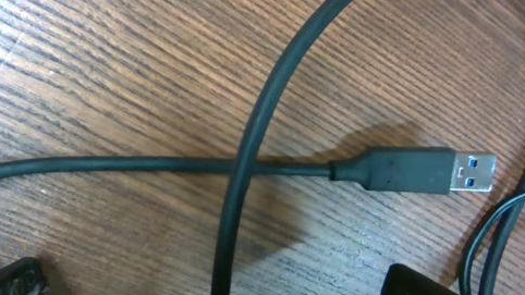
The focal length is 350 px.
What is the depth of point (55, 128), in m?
0.10
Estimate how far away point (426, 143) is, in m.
0.12
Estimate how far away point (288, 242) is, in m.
0.12
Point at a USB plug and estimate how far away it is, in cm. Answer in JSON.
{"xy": [414, 170], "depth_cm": 11.0}
